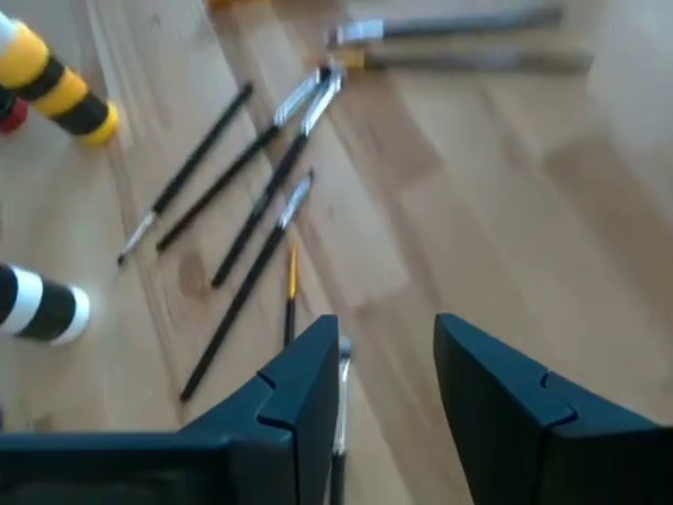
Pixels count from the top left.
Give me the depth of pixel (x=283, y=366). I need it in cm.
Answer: Roughly 7.5 cm from the viewpoint.
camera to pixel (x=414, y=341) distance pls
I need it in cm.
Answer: Roughly 21.8 cm from the viewpoint.
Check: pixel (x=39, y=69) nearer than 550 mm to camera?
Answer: yep
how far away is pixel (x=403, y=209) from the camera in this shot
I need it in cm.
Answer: I'd estimate 24.3 cm.
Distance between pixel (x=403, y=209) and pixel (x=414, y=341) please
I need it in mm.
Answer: Roughly 70 mm in a straight line.
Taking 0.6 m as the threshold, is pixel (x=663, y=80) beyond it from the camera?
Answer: nope
